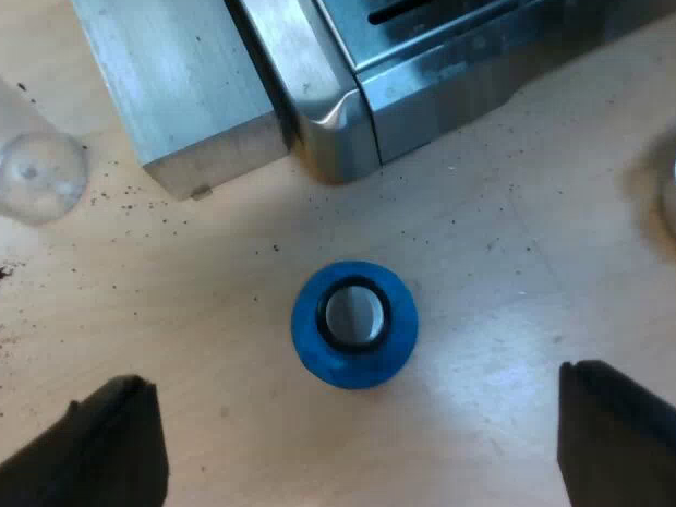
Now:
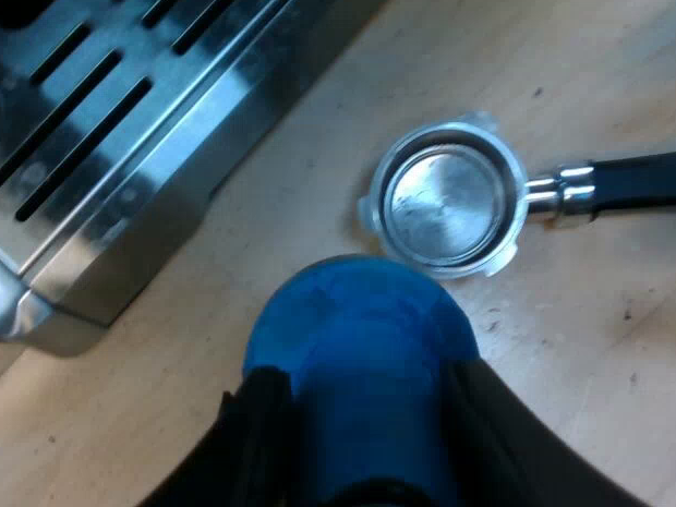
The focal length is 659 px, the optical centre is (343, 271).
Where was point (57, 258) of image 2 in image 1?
[391, 72]
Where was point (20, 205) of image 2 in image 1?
[379, 10]
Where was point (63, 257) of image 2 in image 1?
[397, 73]
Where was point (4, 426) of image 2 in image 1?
[239, 219]
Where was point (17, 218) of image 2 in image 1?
[369, 20]
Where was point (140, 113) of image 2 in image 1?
out of view
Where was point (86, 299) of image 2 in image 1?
[390, 124]
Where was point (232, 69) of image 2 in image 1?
out of view
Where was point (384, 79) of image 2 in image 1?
out of view
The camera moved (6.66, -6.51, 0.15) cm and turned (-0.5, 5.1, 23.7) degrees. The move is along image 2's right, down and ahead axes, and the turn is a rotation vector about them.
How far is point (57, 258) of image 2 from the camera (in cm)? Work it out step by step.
Match in image 1: (391, 72)
Lens distortion: small
Corrected for the turn = (391, 72) rotated by (0.5, -5.1, -23.7) degrees = (248, 75)
Shift in x = 248 - 57 = 191 px
Pixels from centre = 248 - 343 = -95 px
Depth = (focal length * move right - pixels from centre * move ahead) / shift = (659 * 6.66 - (-95) * 0.15) / 191 = (4388.94 - (-14.25)) / 191 = 4403.19 / 191 = 23.1 cm
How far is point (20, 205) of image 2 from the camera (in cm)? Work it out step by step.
Match in image 1: (379, 10)
Lens distortion: small
Corrected for the turn = (379, 10) rotated by (0.5, -5.1, -23.7) degrees = (212, 21)
Shift in x = 212 - 20 = 192 px
Pixels from centre = 212 - 343 = -131 px
Depth = (focal length * move right - pixels from centre * move ahead) / shift = (659 * 6.66 - (-131) * 0.15) / 192 = (4388.94 - (-19.65)) / 192 = 4408.59 / 192 = 23.0 cm
